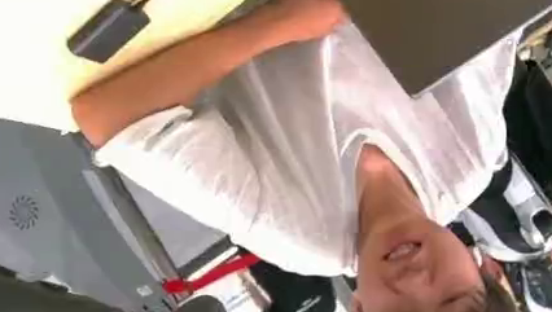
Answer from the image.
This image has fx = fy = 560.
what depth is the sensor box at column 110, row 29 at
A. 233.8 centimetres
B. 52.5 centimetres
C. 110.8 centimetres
B.
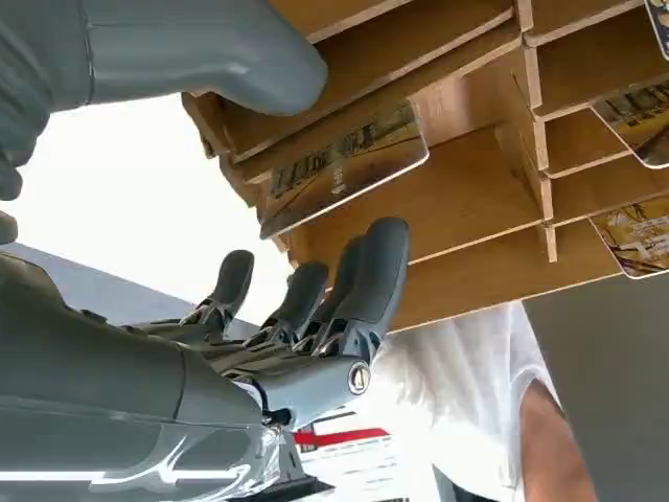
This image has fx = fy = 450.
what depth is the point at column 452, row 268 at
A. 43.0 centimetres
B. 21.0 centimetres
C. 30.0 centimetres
B.
